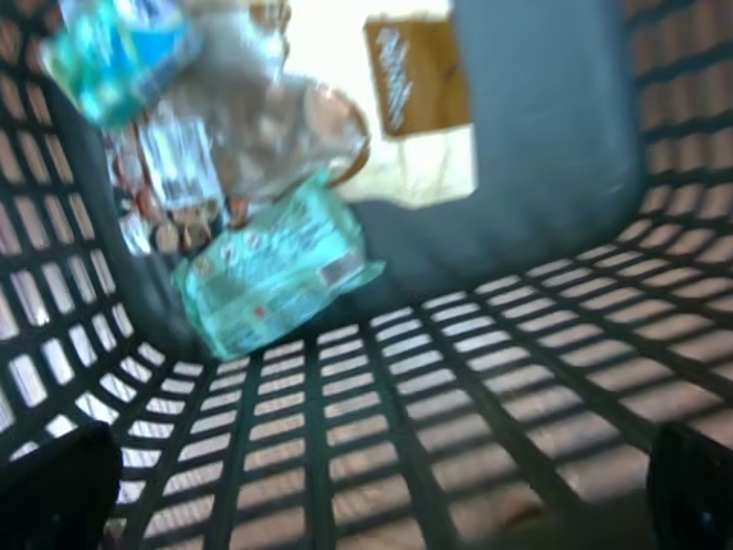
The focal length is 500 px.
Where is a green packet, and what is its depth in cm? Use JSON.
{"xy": [275, 269], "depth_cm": 30.9}
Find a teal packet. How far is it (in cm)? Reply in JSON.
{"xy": [130, 43], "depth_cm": 25.9}
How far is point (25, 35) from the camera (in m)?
0.273
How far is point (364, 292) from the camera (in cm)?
34.1
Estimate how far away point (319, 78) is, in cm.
28.8
